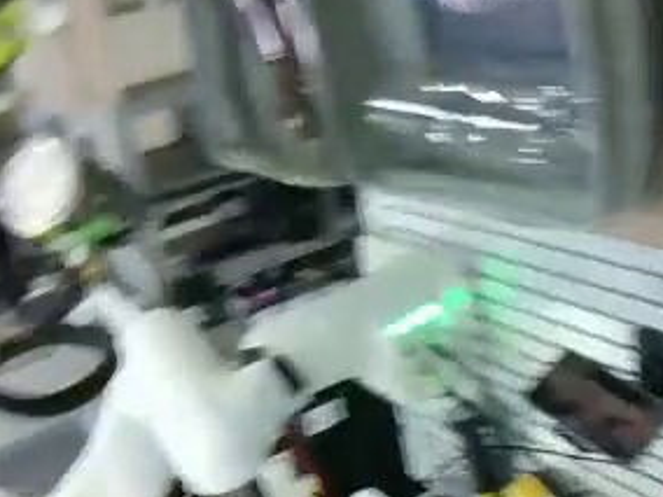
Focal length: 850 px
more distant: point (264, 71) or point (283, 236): point (283, 236)
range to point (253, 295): 2529 mm
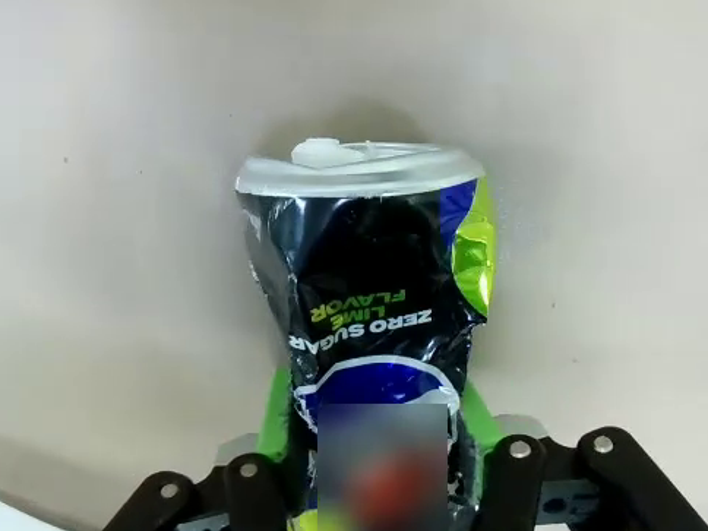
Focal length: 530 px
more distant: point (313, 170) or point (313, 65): point (313, 65)
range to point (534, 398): 170 mm
